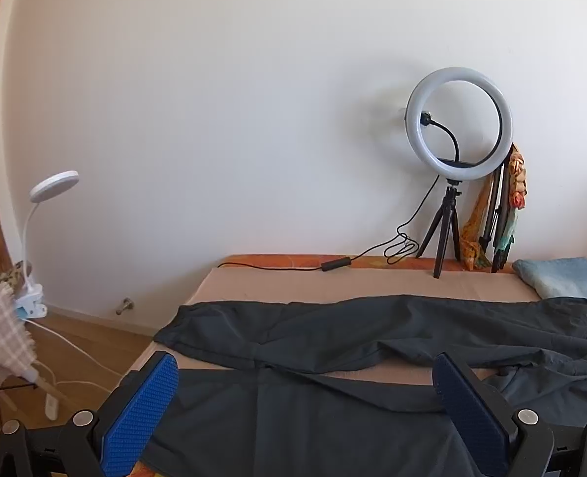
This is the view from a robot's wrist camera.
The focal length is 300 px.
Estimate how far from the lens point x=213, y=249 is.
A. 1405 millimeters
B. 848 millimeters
B.
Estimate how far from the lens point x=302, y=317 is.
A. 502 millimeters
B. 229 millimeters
A.
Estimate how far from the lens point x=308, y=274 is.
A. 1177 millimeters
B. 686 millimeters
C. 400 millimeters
B.
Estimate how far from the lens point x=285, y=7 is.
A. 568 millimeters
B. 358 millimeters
A.
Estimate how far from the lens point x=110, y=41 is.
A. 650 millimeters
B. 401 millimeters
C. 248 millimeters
A.
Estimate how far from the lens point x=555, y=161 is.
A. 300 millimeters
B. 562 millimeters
B.
